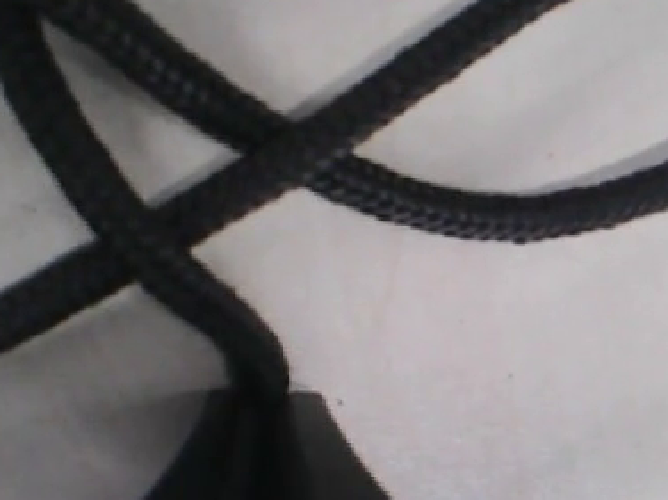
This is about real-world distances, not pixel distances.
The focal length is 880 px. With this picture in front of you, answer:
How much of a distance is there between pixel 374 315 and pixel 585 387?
1.67 inches

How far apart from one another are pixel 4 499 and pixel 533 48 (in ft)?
0.30

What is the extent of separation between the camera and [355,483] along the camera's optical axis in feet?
0.30

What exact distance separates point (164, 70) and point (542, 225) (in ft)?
0.19

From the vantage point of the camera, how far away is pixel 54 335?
106 millimetres

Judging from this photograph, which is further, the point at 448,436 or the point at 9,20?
the point at 448,436

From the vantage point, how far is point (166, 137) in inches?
4.09

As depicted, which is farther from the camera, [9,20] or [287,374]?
[287,374]

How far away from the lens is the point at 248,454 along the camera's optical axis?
0.320 feet

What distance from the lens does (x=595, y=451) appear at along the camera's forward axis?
0.502 ft

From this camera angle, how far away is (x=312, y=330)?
122mm

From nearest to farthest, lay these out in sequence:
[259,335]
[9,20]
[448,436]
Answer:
[9,20], [259,335], [448,436]

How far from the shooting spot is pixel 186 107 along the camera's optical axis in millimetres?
101

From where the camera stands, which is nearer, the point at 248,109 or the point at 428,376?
the point at 248,109

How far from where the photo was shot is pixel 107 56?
3.78 inches

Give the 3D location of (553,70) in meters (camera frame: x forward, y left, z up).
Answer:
(0.124, -0.030, 0.025)

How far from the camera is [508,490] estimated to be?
0.15 meters

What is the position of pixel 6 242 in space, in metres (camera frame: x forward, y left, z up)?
(0.100, 0.038, 0.001)

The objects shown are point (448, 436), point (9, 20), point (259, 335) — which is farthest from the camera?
point (448, 436)

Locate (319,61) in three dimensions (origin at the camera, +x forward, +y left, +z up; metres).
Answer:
(0.109, 0.002, 0.023)

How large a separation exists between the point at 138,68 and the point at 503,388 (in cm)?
7.7

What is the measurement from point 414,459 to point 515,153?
4.9cm
